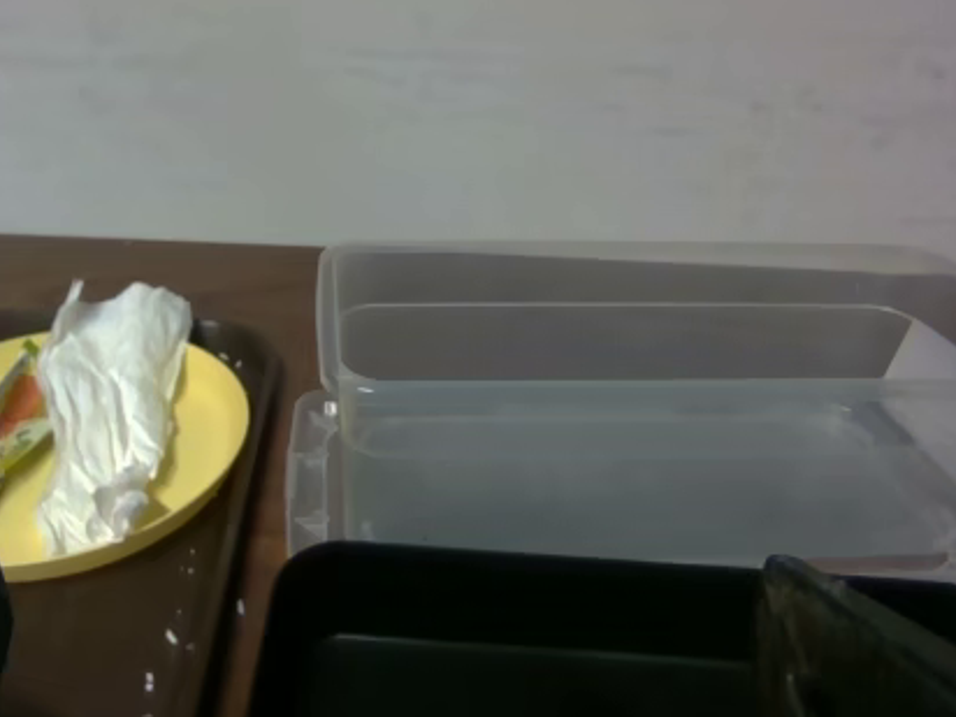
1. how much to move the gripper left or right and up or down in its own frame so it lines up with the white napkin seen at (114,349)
left 139 mm, down 99 mm
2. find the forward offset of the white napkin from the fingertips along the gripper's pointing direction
294 mm
